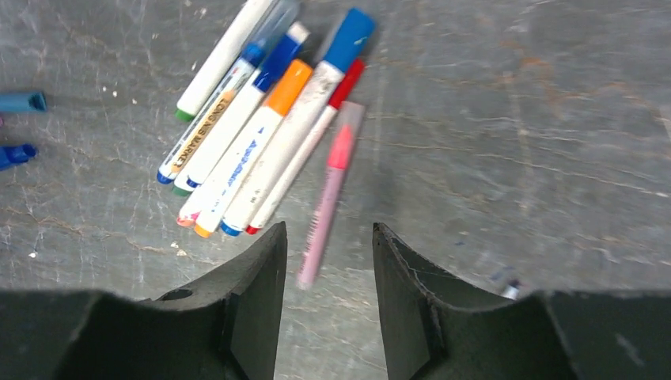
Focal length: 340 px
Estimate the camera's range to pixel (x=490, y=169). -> 0.204 m
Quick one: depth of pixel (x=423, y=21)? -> 0.193 m
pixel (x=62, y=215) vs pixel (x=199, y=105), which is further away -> Pixel (x=62, y=215)
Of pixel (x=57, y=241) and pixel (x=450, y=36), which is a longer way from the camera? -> Pixel (x=57, y=241)
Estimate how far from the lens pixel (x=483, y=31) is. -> 0.192 m
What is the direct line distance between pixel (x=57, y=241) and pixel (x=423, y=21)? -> 0.281 m
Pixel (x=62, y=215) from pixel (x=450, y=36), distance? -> 0.276 m
